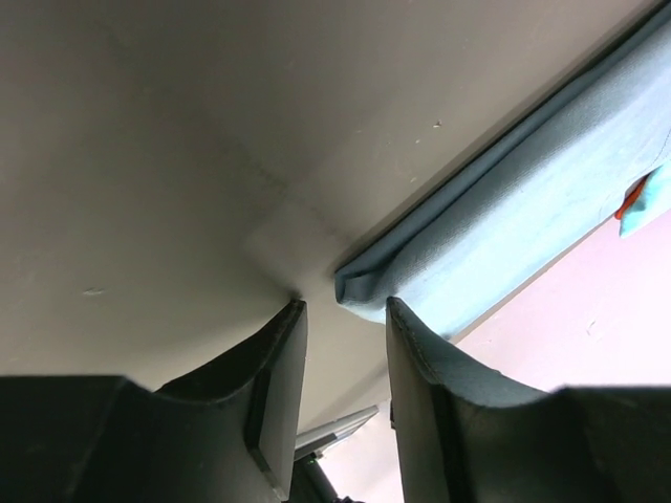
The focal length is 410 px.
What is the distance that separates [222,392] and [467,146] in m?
0.11

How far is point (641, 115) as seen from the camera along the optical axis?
0.556 ft

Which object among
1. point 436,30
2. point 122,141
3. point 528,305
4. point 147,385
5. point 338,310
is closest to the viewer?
point 122,141

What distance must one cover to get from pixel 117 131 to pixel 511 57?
0.318 feet

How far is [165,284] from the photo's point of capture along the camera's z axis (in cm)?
9.5

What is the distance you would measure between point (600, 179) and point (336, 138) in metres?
0.19

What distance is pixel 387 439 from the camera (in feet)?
2.53

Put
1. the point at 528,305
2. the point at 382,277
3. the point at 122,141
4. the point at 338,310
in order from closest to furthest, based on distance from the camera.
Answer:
1. the point at 122,141
2. the point at 382,277
3. the point at 338,310
4. the point at 528,305

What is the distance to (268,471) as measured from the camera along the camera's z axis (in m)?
0.08

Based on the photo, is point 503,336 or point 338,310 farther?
point 503,336

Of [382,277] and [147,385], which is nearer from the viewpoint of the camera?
[147,385]

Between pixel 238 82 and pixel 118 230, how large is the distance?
0.114ft

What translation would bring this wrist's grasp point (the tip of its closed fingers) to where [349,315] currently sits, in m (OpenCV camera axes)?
(0.003, 0.012, 0.051)

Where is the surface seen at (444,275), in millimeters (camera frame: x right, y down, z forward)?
(45, 10, 178)

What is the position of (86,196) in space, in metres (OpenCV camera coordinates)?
(-0.041, -0.009, 0.065)

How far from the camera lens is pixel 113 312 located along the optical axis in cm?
9.1

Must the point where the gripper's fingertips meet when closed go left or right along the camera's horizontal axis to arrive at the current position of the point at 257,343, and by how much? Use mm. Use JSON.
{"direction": "left", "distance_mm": 21}

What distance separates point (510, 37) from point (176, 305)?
10.7 centimetres

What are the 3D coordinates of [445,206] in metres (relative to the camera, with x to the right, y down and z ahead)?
(0.037, -0.016, 0.147)

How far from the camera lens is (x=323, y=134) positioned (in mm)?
87

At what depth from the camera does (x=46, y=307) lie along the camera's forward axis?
78 mm

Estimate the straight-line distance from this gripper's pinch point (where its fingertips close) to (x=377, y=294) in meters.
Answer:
0.01

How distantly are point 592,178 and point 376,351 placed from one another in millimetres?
191

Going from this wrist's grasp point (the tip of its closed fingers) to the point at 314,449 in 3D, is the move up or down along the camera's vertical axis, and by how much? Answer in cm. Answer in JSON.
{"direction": "down", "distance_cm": 23.1}

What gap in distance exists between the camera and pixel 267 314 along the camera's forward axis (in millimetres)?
143

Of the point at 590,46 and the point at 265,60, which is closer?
the point at 265,60

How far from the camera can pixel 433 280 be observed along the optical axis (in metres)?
0.17
